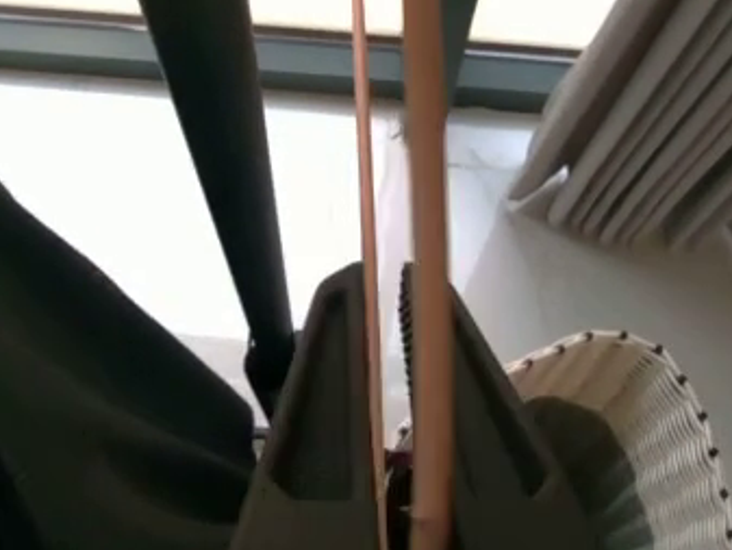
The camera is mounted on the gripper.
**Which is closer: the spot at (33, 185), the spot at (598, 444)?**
Of the spot at (33, 185) and the spot at (598, 444), nearest the camera position is the spot at (598, 444).

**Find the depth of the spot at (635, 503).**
In camera coordinates, the spot at (635, 503) has a depth of 70.4 cm.

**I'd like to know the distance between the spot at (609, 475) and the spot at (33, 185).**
Measured point to point, the spot at (609, 475) and the spot at (33, 185) are 93.1 cm apart.

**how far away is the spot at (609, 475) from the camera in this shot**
In camera coordinates, the spot at (609, 475) has a depth of 73.8 cm.

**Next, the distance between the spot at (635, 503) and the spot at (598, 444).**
The direct distance between the spot at (635, 503) and the spot at (598, 444) works out to 6.8 cm.

